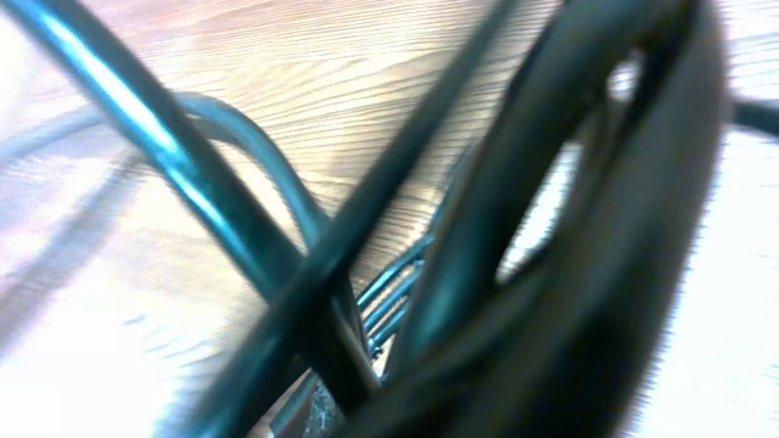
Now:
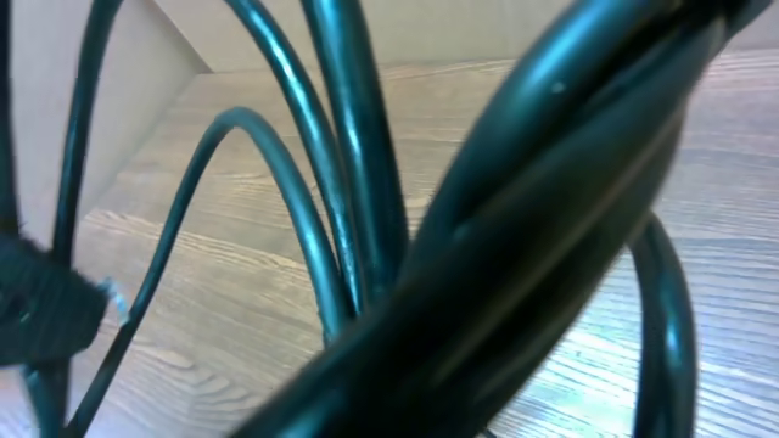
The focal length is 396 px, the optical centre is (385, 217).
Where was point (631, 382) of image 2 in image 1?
[694, 259]
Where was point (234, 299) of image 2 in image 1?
[166, 236]
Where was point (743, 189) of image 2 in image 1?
out of view
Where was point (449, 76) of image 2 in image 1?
out of view
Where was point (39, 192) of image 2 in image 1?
out of view
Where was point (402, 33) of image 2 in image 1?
out of view
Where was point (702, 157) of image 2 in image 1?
out of view
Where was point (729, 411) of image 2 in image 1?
out of view
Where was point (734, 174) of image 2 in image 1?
out of view
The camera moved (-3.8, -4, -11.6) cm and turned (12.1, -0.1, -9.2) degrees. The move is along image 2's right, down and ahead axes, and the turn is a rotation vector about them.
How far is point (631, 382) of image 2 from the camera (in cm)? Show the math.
In image 1: (694, 259)
Lens distortion: small
With the camera's turn undone = (694, 259) rotated by (-12.1, 0.1, 9.2) degrees = (696, 400)
Shift in x = 696 − 631 = 65 px
Pixels from centre = 696 − 385 = 311 px
Depth = (focal length × move right − pixels from centre × move ahead) / shift = (396 × (-3.8) − 311 × (-11.6)) / 65 = (-1504.8 − (-3607.6)) / 65 = 2102.8 / 65 = 32.4 cm
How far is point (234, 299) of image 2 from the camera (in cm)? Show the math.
In image 1: (166, 236)
Lens distortion: small
With the camera's turn undone = (166, 236) rotated by (-12.1, 0.1, 9.2) degrees = (155, 285)
Shift in x = 155 − 234 = -79 px
Pixels from centre = 155 − 385 = -230 px
Depth = (focal length × move right − pixels from centre × move ahead) / shift = (396 × (-3.8) − (-230) × (-11.6)) / (-79) = (-1504.8 − 2668) / (-79) = -4172.8 / (-79) = 52.8 cm
